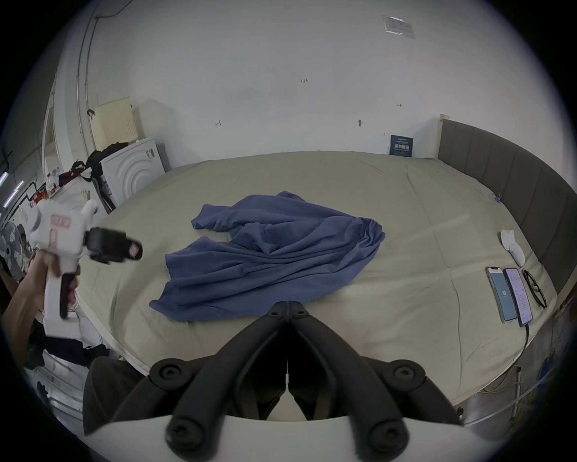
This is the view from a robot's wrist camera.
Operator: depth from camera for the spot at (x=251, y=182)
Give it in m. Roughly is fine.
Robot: approximately 0.61 meters
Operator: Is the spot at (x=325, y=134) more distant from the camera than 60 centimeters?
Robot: yes
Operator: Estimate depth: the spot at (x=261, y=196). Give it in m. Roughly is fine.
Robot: approximately 0.42 meters
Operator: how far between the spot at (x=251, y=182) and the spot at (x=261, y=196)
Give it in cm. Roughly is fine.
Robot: approximately 23 centimeters
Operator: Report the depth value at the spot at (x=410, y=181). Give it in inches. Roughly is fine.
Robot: approximately 20 inches
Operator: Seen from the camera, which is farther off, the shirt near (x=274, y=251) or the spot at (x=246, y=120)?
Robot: the spot at (x=246, y=120)
